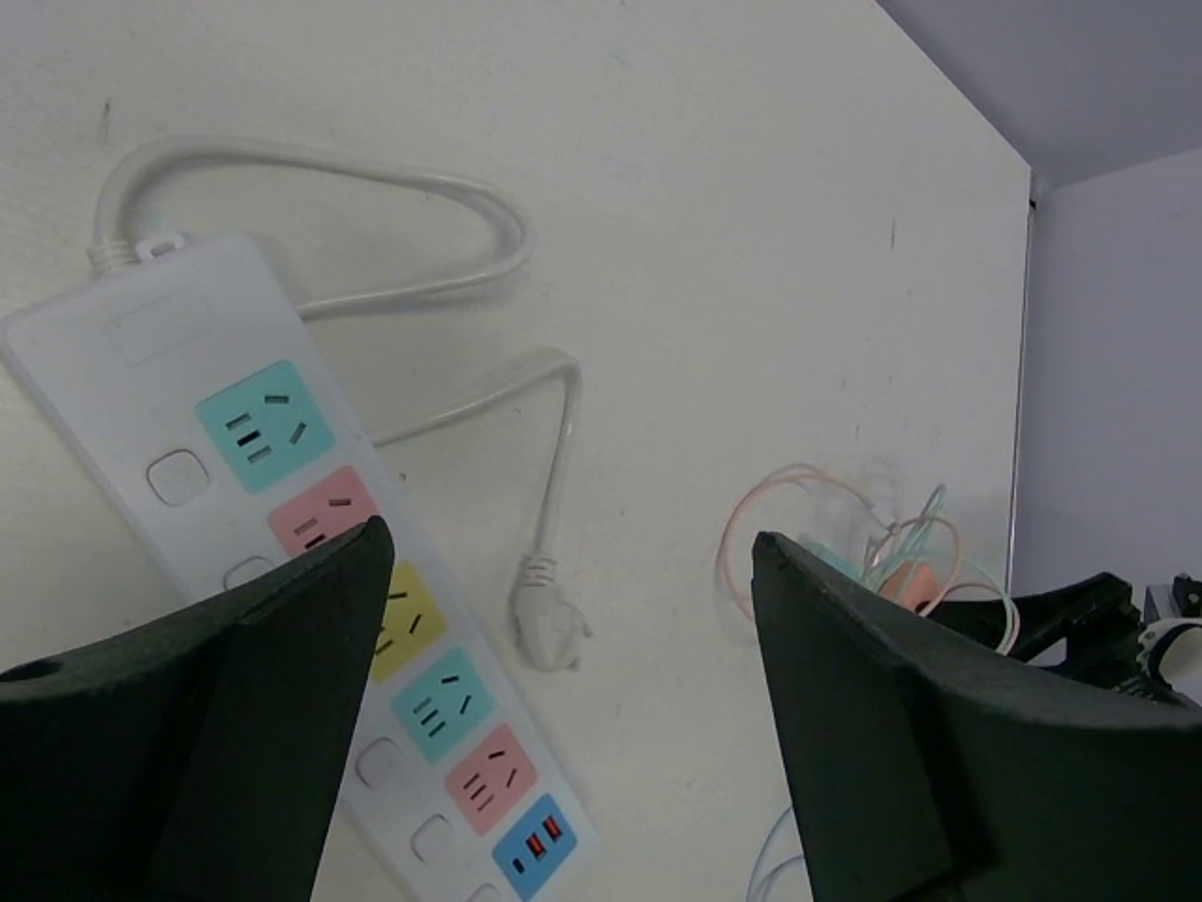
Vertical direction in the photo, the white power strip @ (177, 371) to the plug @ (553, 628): down.
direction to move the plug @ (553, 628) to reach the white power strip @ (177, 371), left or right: left
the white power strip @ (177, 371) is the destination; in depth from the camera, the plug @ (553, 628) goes closer
